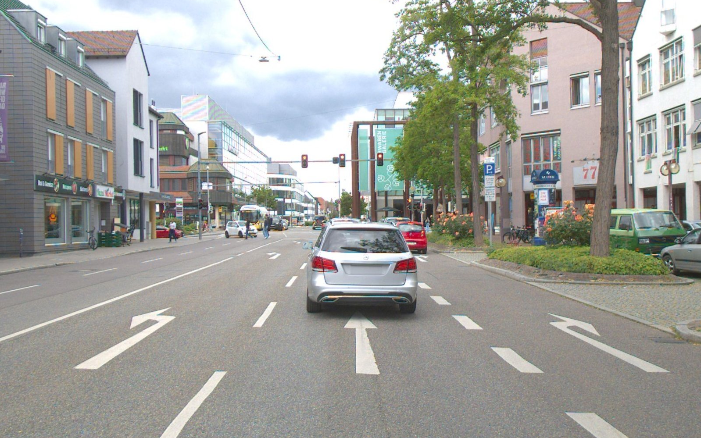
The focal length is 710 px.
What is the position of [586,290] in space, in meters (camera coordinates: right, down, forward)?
(5.28, 1.53, 15.76)

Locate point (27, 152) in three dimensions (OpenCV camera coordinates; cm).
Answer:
(-1427, -278, 3162)

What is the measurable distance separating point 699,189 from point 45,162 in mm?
31657

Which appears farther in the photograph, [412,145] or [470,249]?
[412,145]

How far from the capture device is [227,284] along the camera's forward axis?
54.4 feet

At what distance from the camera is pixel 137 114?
4845cm

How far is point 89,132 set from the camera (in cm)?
3856

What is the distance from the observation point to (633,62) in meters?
42.1

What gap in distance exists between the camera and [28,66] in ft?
104

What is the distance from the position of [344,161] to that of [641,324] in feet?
155

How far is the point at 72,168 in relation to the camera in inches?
1436

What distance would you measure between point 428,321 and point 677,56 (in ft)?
105

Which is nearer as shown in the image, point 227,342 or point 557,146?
point 227,342

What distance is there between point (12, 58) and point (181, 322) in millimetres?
25900

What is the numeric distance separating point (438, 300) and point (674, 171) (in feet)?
78.8

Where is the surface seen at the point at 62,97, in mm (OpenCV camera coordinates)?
(-14091, -5703, 34993)

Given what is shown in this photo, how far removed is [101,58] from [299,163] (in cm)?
1771

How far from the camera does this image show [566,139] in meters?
49.3

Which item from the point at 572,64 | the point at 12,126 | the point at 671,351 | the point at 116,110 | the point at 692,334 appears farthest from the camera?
the point at 572,64

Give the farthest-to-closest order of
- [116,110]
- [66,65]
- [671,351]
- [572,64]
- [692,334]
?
1. [572,64]
2. [116,110]
3. [66,65]
4. [692,334]
5. [671,351]

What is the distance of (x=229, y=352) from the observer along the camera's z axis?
825 centimetres

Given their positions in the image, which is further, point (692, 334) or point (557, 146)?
point (557, 146)

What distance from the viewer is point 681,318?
11201 mm
